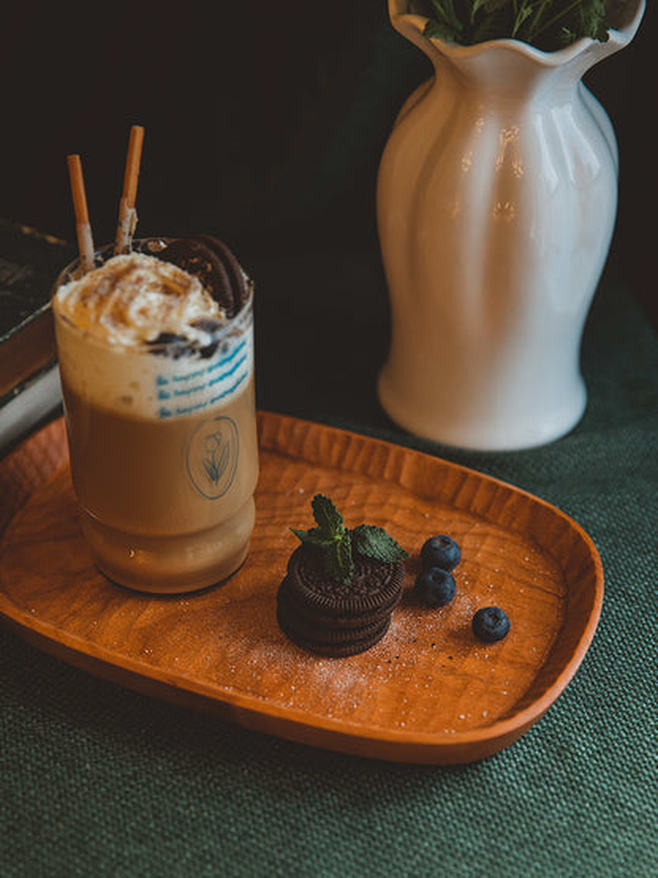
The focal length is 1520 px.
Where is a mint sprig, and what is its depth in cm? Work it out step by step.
Pixel: (347, 541)
Edge pixels: (291, 527), (400, 560)
Size in the image = √((400 - 291)² + (560 - 527)²) = 114 px
Actual size ≈ 4.4 cm
Distance = focal length × actual size / size in the image = 1520 × 4.4 / 114 = 58.7 cm
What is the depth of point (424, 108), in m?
0.654
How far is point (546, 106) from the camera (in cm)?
63.1
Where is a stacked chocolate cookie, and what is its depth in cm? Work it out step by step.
Pixel: (337, 603)
Edge pixels: (277, 608), (400, 597)
Size in the image = √((400 - 277)² + (608 - 597)²) = 123 px
Actual size ≈ 4.7 cm
Distance = focal length × actual size / size in the image = 1520 × 4.7 / 123 = 58.1 cm
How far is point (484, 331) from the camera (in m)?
0.683
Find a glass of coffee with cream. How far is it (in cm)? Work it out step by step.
Pixel: (160, 408)
Edge pixels: (151, 241), (173, 592)
Size in the image = √((173 - 151)² + (592 - 241)²) = 352 px
Actual size ≈ 13.2 cm
Distance = focal length × actual size / size in the image = 1520 × 13.2 / 352 = 57.0 cm
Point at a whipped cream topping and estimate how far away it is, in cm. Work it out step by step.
Pixel: (138, 301)
Edge pixels: (54, 298), (222, 310)
Size in the image = √((222 - 54)² + (310 - 298)²) = 168 px
Actual size ≈ 6.1 cm
Distance = focal length × actual size / size in the image = 1520 × 6.1 / 168 = 55.2 cm
